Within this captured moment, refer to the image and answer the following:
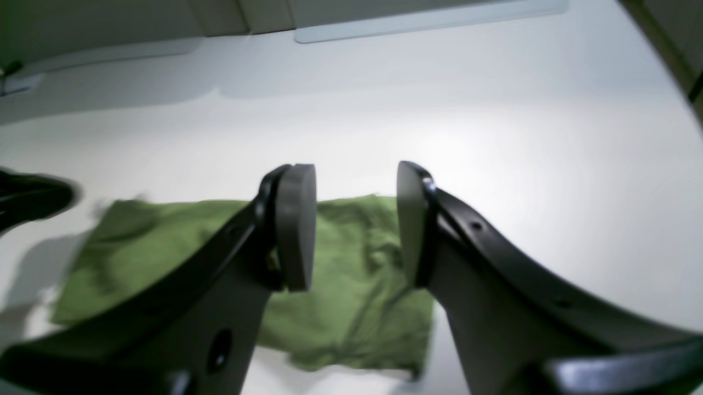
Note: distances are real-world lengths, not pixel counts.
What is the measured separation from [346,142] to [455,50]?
0.270 m

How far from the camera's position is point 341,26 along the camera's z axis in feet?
2.008

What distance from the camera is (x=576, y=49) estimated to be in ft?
1.623

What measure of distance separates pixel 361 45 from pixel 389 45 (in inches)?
2.13

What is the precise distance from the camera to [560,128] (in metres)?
0.420

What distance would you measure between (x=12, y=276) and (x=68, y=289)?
0.105m

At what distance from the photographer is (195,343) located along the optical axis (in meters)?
0.059

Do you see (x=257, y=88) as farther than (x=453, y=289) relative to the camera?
Yes

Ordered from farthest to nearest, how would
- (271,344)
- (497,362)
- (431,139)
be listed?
(431,139) > (271,344) > (497,362)

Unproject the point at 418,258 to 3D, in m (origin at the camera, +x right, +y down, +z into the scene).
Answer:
(0.020, 0.018, 0.091)

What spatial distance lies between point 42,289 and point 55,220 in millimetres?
107

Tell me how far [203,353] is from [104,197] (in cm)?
51.8

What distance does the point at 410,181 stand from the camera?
10.1 cm

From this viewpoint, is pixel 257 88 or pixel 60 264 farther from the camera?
pixel 257 88

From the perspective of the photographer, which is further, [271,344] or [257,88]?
[257,88]

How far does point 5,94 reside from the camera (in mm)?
630

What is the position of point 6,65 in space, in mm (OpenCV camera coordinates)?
(-830, -320, 702)

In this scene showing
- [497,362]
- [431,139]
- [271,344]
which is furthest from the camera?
[431,139]

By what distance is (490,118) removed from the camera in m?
0.441

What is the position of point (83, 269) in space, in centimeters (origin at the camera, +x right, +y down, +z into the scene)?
(-34.1, 9.1, 37.7)

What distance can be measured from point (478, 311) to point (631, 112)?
1.718ft

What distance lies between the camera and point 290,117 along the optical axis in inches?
19.44

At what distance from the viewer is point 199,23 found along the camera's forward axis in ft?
2.102
